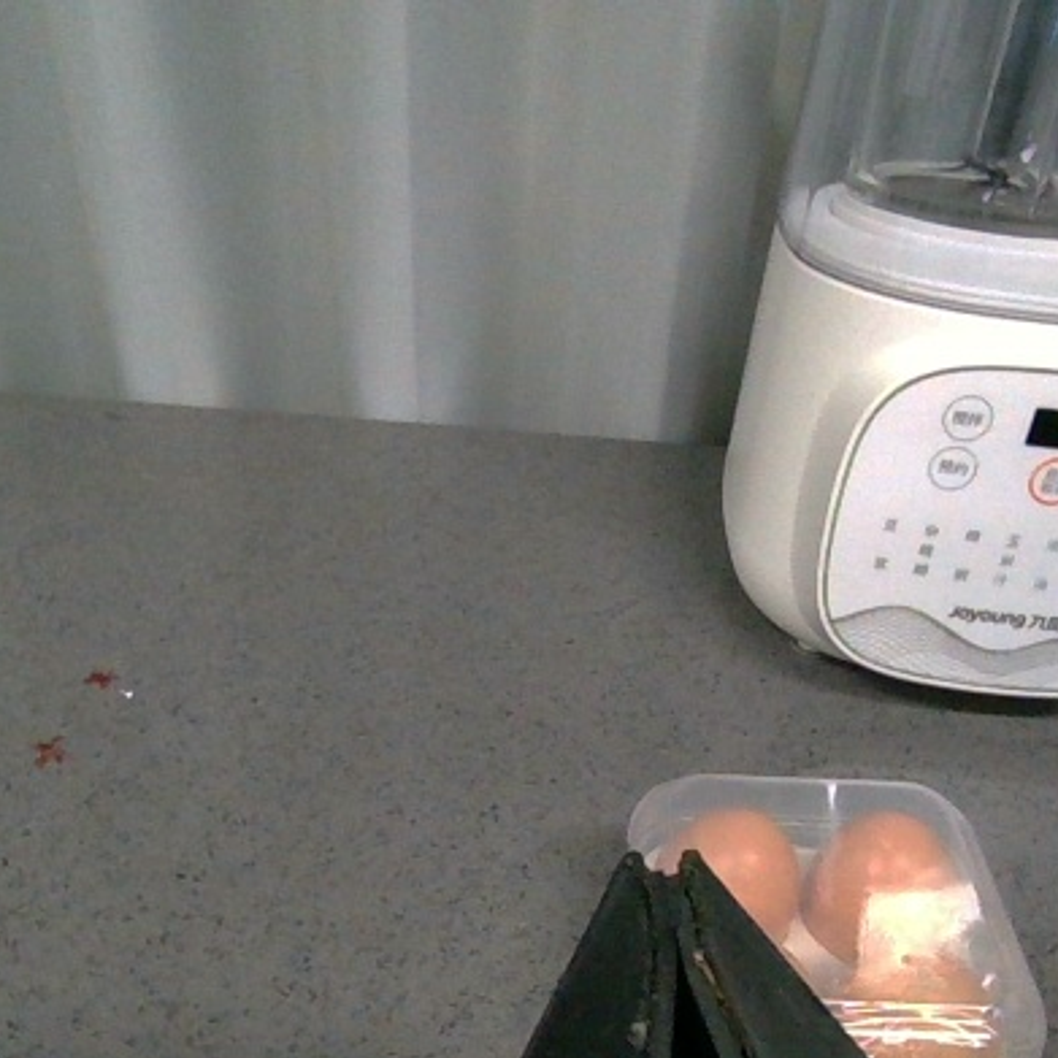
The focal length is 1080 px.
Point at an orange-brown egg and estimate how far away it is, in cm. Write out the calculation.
Location: (750, 853)
Endpoints: (689, 826), (796, 894)
Apparent size = sqrt((796 - 689)**2 + (894 - 826)**2) = 127 px
Real size ~ 3.5 cm
Distance = focal length * real size / apparent size = 1080 * 3.5 / 127 = 29.8 cm
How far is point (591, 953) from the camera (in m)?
0.082
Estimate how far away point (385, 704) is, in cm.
43.4
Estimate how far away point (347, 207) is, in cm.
60.7
